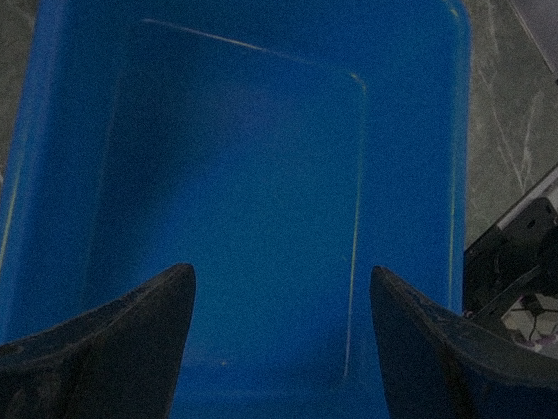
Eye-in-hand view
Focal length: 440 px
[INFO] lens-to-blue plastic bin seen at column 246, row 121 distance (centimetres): 41.8
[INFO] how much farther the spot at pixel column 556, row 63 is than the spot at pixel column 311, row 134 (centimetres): 15.7
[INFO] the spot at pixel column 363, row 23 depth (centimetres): 39.6
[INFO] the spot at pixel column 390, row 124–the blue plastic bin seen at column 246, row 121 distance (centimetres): 13.9
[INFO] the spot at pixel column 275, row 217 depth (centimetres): 41.2
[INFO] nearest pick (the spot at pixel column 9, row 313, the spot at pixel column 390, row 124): spot at pixel column 9, row 313
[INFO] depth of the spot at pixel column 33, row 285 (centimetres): 25.9
